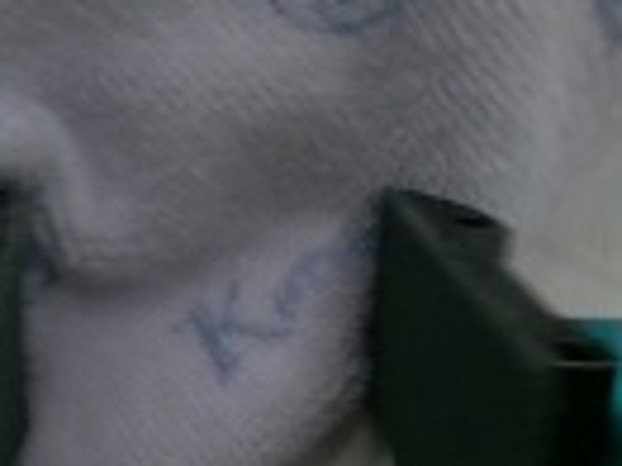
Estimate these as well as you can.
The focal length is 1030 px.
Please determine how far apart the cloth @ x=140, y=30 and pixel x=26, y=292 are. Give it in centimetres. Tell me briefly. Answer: The estimated distance from pixel x=26, y=292 to the cloth @ x=140, y=30 is 2.6 cm.
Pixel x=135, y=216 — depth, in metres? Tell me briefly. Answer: Looking through the camera, pixel x=135, y=216 is about 0.094 m away.
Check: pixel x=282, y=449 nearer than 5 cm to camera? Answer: no
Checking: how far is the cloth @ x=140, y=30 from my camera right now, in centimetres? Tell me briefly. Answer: The range from the camera to the cloth @ x=140, y=30 is 9.2 cm.
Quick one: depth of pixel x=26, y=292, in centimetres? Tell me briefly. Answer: Looking through the camera, pixel x=26, y=292 is about 8.9 cm away.
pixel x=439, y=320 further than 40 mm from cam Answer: yes
